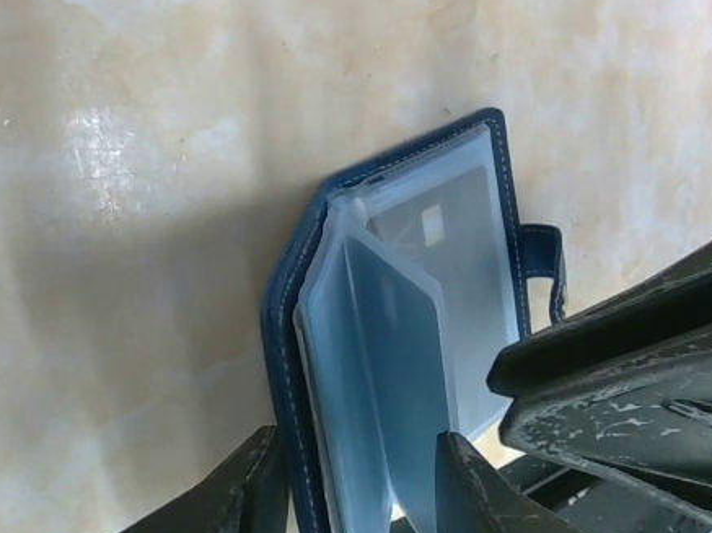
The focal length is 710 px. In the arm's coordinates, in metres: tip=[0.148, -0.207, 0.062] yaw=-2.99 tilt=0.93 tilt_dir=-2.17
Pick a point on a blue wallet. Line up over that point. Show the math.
Blue wallet: at (530, 240)
Spot straight below the gripper: (341, 444)
Offset right in the picture ≈ 0.118 m
Offset up in the picture ≈ 0.036 m
Picture right, in the arm's axes = (cos(yaw), sin(yaw)) = (cos(-2.99), sin(-2.99)) = (-0.989, -0.151)
Picture up, in the arm's axes = (-sin(yaw), cos(yaw)) = (0.151, -0.989)
Move = offset right × picture right + offset up × picture up = 0.118 × (-0.989, -0.151) + 0.036 × (0.151, -0.989) = (-0.111, -0.053) m
New position = tip + move = (0.148, -0.207) + (-0.111, -0.053) = (0.037, -0.260) m
Distance to move = √((-0.111)² + (-0.053)²) = 0.123 m
Already lined up (within 0.02 m)? 0.123 ≥ 0.02, so no
